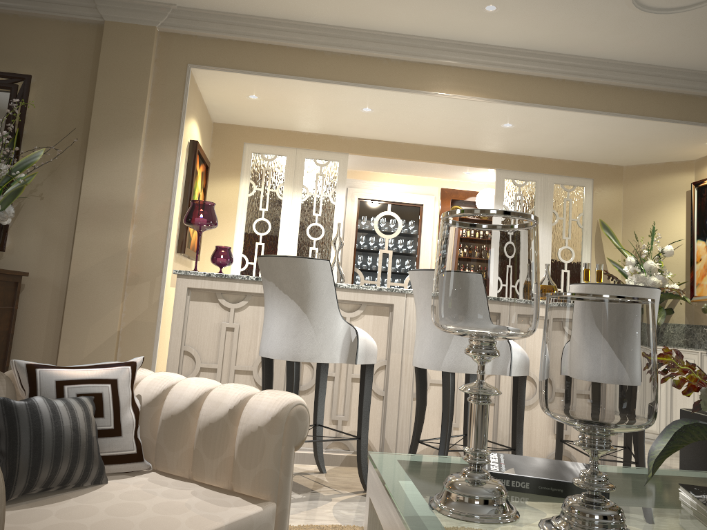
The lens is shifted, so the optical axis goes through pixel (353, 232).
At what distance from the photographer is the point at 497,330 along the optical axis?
1.35 meters

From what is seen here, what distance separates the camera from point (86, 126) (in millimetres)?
3439

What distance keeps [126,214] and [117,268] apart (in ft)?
0.97

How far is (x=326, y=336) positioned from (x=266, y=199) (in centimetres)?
234

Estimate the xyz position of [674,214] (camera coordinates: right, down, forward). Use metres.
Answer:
(2.43, -0.13, 4.62)

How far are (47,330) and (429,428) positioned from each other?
2082 millimetres

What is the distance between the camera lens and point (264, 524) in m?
1.20

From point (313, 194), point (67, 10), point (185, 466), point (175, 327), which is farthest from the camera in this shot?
point (313, 194)

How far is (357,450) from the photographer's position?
254 cm

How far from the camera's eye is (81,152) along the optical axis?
3418 mm

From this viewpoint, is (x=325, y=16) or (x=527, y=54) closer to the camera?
(x=325, y=16)

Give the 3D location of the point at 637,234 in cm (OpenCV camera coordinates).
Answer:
(221, 2, 476)

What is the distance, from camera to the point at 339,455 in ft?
9.63

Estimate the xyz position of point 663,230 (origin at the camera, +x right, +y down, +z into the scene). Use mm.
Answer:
(2356, -11, 4652)

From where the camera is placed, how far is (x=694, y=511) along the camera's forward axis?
1.49 metres

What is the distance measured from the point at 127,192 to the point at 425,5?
190 centimetres

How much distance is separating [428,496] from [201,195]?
17.1 feet

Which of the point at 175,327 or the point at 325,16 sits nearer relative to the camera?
the point at 175,327

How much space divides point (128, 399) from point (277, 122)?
334 centimetres

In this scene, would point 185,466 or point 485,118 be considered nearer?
point 185,466

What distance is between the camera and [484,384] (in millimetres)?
1425

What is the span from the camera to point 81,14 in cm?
347

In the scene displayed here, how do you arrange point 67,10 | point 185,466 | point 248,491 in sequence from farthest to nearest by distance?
point 67,10 → point 185,466 → point 248,491
